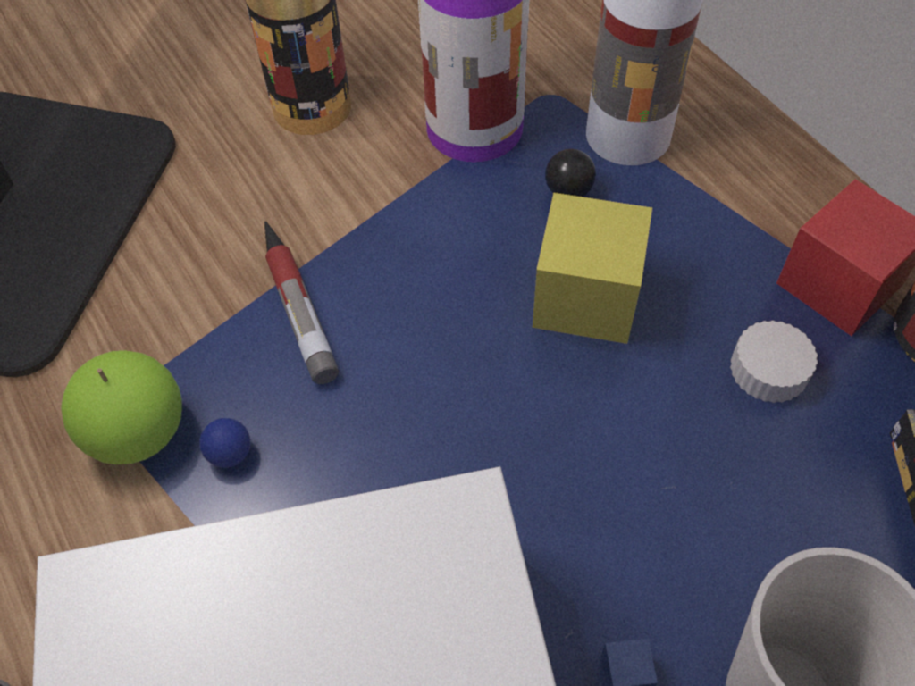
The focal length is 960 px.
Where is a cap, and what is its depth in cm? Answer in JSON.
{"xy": [773, 361], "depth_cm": 55.8}
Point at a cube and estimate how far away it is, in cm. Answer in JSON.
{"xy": [851, 256], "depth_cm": 55.1}
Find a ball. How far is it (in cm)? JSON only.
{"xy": [224, 442], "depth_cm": 52.8}
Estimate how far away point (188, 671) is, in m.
0.400
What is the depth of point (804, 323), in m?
0.594
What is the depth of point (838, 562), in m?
0.410
